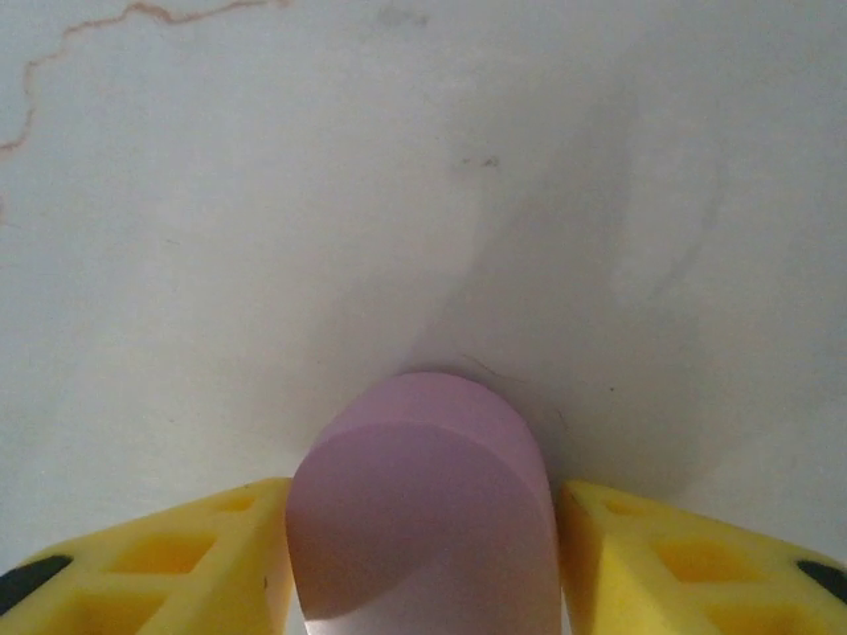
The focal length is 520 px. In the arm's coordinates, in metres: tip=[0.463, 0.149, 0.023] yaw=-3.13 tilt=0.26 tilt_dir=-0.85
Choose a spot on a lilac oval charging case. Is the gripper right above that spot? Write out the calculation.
Lilac oval charging case: at (421, 523)
Going straight down, the gripper lands at: (428, 503)
Error right in the image: about 0.002 m
Error up in the image: about 0.011 m, ignoring height (the point only appears below the landing spot because of the viewpoint)
Image right, in the arm's axes = (cos(yaw), sin(yaw)) = (cos(-3.13), sin(-3.13)) = (-1.000, -0.012)
Image up, in the arm's axes = (-sin(yaw), cos(yaw)) = (0.012, -1.000)
Move = error right * image right + error up * image up = 0.002 * (-1.000, -0.012) + 0.011 * (0.012, -1.000) = (-0.002, -0.011) m
Goal = tip + move = (0.463, 0.149) + (-0.002, -0.011) = (0.461, 0.138) m
Length of the move = sqrt((-0.002)^2 + (-0.011)^2) = 0.011 m
Lined up (within 0.02 m)? 0.011 < 0.02, so yes
